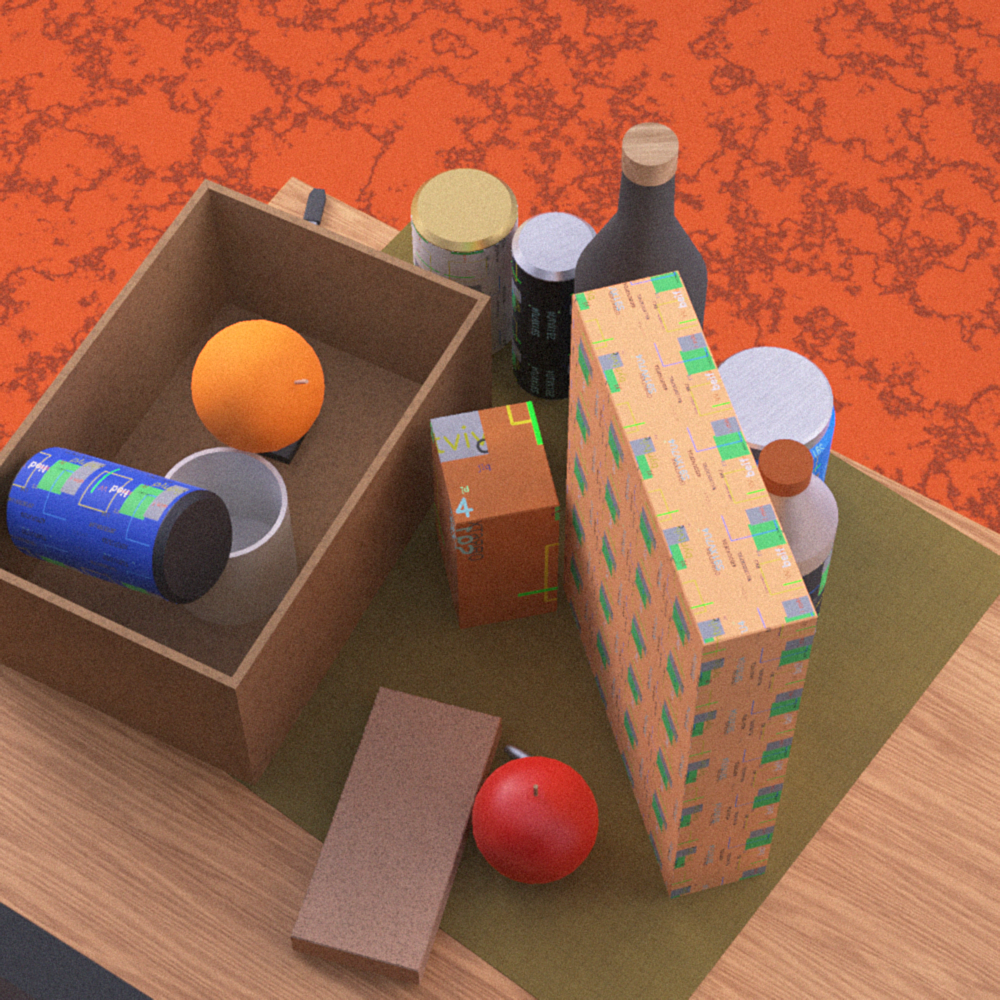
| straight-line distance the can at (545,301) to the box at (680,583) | 0.4 m |
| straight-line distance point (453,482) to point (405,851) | 0.2 m |
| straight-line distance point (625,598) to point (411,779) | 0.2 m |
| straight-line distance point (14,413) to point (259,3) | 0.7 m |
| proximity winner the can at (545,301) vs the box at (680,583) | the box |
